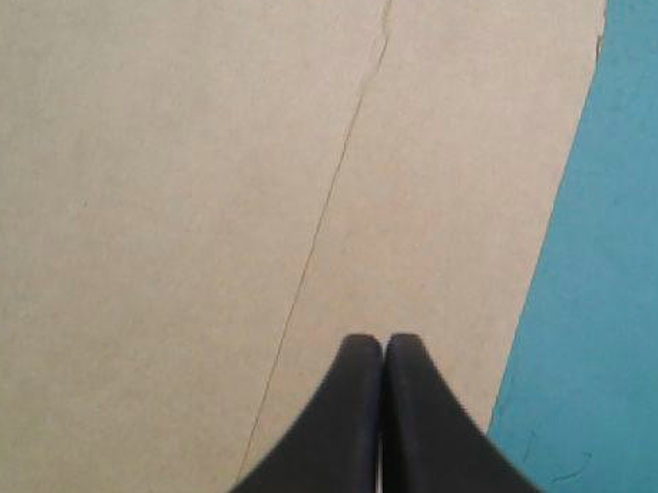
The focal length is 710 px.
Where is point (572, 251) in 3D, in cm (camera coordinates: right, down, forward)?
(11.2, 0.2, 32.0)

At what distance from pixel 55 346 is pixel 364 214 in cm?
14.7

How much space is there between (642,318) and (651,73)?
0.114m

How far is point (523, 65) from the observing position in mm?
320

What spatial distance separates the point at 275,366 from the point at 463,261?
9.6 centimetres

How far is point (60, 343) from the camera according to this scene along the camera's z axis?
0.323 metres

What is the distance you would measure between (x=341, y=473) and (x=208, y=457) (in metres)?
0.257

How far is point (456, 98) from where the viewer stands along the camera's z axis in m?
0.321

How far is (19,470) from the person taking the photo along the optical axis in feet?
1.059

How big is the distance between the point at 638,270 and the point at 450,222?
0.089m

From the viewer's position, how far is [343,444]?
0.281ft

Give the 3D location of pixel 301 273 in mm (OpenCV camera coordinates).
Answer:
(-12, 12, 322)

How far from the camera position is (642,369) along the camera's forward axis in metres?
0.320

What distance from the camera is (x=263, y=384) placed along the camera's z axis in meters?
0.322

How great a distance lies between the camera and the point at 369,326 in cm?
32.1

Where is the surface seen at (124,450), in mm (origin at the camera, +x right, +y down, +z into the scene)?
(-88, 88, 322)

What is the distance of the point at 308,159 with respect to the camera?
0.322 metres

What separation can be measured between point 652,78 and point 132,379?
27.3cm
